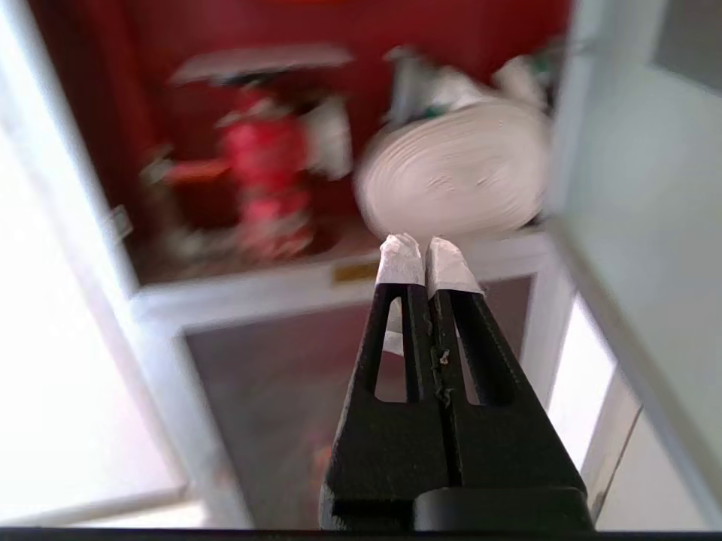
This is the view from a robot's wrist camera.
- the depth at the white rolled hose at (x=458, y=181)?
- Approximately 0.704 metres
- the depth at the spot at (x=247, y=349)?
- Approximately 0.766 metres
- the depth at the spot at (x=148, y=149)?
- Approximately 0.655 metres
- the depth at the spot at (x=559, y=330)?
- Approximately 0.849 metres
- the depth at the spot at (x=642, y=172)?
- Approximately 0.478 metres
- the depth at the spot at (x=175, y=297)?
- Approximately 0.690 metres
